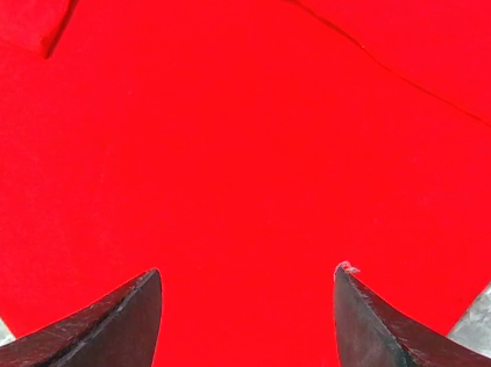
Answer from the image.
**I want to know the distance between the gripper fingertips and the red cloth located at (204, 135).**
15.5 centimeters

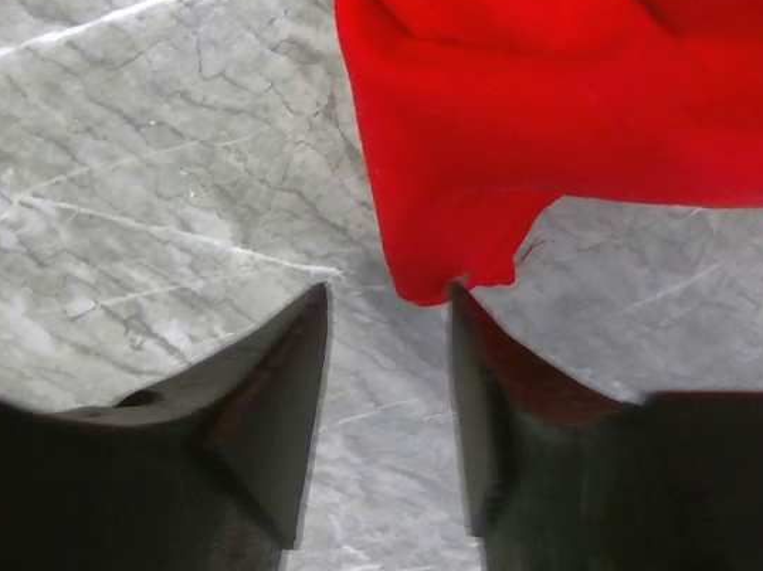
**I want to know the distance between the gripper fingertips and the red cloth located at (617, 46).**
8.3 centimeters

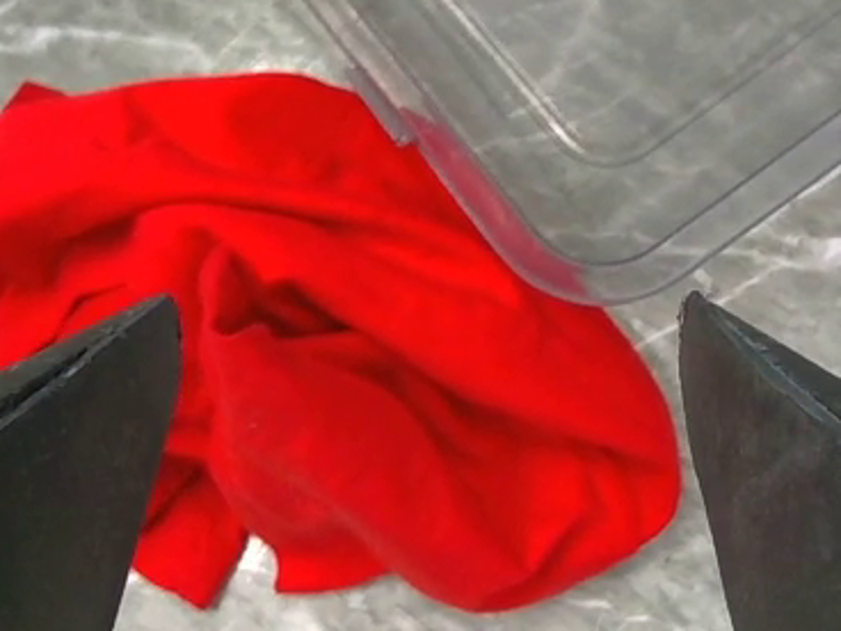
**I want to know the distance between the gripper fingertips and the red cloth located at (430, 421).**
16.9 centimeters

